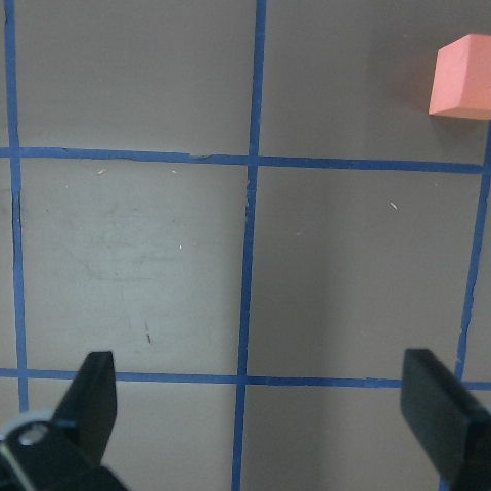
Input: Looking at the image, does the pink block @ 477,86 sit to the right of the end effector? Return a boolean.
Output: True
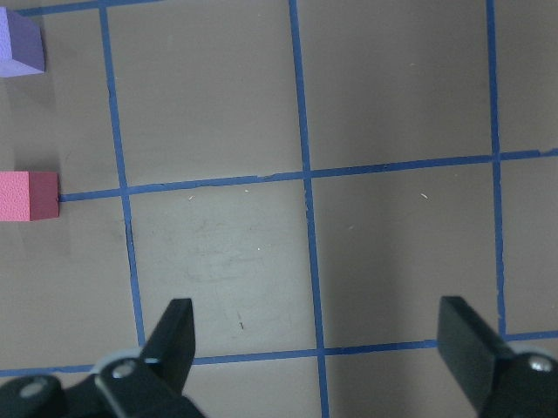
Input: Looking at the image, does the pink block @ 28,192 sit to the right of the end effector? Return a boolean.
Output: False
